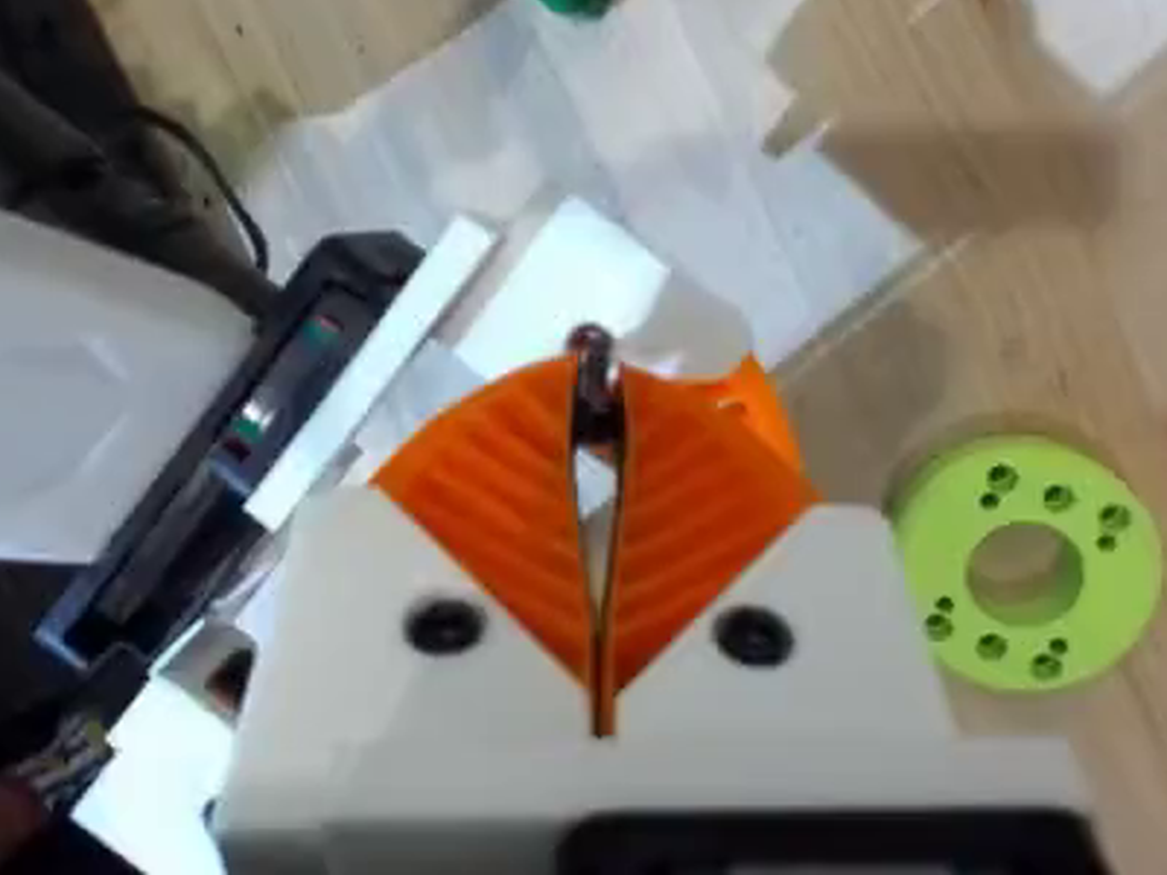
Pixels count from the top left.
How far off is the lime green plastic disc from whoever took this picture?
36 cm
